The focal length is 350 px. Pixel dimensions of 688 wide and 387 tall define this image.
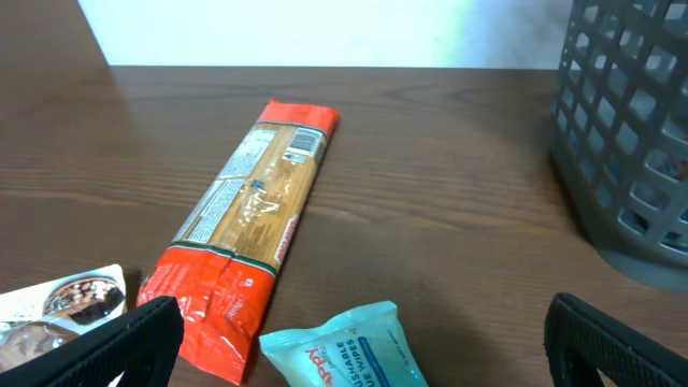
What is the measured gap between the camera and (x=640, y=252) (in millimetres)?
227

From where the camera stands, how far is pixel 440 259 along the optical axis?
0.883ft

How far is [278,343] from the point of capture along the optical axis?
192 mm

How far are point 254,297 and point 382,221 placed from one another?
12.5cm

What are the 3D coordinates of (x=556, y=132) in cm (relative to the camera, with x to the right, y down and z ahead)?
(20.5, -6.0, 33.8)

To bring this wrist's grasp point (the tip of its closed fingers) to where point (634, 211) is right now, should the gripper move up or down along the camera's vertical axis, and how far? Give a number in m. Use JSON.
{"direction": "up", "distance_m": 0.023}

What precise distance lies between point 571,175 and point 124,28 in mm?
704

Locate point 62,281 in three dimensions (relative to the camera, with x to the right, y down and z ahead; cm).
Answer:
(-19.2, 5.9, 23.4)

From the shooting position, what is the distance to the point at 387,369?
0.18 metres

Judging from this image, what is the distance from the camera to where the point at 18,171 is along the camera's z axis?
390mm

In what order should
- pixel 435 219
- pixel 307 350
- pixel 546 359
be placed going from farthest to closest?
pixel 435 219 → pixel 307 350 → pixel 546 359

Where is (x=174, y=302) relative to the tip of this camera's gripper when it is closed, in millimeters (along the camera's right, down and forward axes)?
(-47, -3, 2)

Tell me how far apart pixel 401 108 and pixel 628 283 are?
30.6 centimetres

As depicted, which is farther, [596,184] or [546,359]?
[596,184]

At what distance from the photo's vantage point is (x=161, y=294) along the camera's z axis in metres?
0.22

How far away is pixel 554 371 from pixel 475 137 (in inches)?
13.74

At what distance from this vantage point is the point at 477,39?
523 millimetres

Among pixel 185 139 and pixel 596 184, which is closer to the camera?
pixel 596 184

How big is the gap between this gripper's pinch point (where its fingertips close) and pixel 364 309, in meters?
0.13

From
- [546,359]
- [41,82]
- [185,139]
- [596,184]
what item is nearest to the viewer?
[546,359]

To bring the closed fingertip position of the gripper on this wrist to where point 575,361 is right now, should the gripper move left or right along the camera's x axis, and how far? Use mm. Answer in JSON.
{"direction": "right", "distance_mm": 47}

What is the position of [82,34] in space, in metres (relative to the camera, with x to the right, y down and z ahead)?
(-0.451, -0.272, 0.589)

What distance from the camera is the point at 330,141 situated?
0.41m

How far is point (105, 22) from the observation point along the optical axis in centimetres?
59.4

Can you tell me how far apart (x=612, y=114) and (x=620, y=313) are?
132 mm

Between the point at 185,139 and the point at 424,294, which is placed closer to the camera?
the point at 424,294

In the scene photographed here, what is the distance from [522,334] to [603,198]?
0.366 ft
